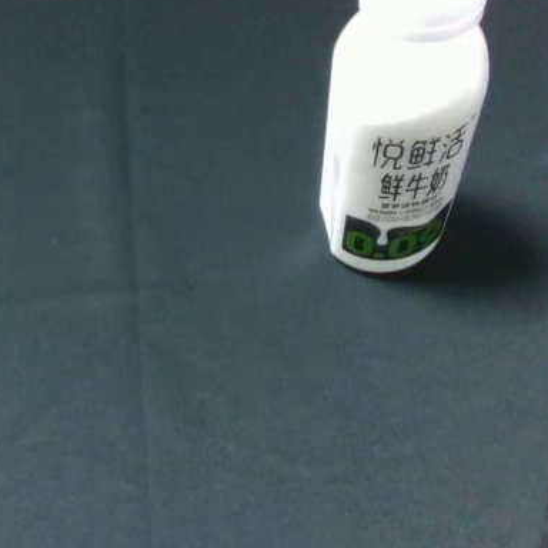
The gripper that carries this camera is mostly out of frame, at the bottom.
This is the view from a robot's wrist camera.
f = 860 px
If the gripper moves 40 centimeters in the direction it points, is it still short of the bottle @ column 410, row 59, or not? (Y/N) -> N
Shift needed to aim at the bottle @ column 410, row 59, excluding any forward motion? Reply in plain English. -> You'd go 8.2 centimeters to the right and 4.0 centimeters up.
